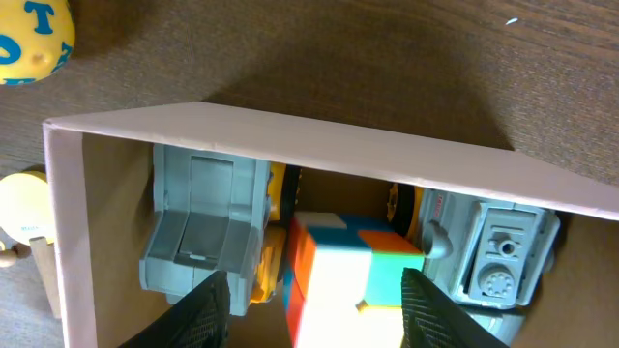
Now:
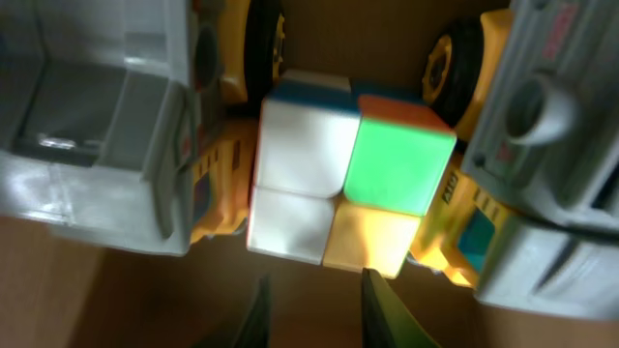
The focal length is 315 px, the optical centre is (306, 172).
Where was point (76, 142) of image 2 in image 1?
[206, 257]
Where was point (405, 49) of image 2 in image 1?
[375, 184]
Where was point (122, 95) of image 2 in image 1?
[227, 232]
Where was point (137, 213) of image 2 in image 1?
[232, 293]
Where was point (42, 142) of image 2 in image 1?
[189, 256]
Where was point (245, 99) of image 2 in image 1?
[278, 218]
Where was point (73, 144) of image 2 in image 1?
[204, 258]
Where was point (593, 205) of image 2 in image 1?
[463, 291]
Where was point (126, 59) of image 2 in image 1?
[229, 213]
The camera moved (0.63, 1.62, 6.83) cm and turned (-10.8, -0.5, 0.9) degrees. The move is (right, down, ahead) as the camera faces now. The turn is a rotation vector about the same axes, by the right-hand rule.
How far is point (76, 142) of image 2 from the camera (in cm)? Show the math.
In image 1: (206, 257)
Lens distortion: small
Without the rotation = (206, 257) rotated by (10.8, 0.5, -0.9) degrees = (213, 197)
Disparity in x = 213 - 76 = 137 px
Pixels from centre = 213 - 306 = -93 px
Depth = (focal length · move right - pixels from centre · move ahead) / disparity = (315 · 0.63 - (-93) · 6.83) / 137 = (198.45 - (-635.19)) / 137 = 833.64 / 137 = 6.1 cm
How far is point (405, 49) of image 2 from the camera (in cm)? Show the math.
In image 1: (375, 184)
Lens distortion: small
Without the rotation = (375, 184) rotated by (10.8, 0.5, -0.9) degrees = (378, 123)
Disparity in y = 123 - 49 = 74 px
Pixels from centre = 123 - 172 = -49 px
Depth = (focal length · move down - pixels from centre · move ahead) / disparity = (315 · 1.62 - (-49) · 6.83) / 74 = (510.3 - (-334.67)) / 74 = 844.97 / 74 = 11.4 cm
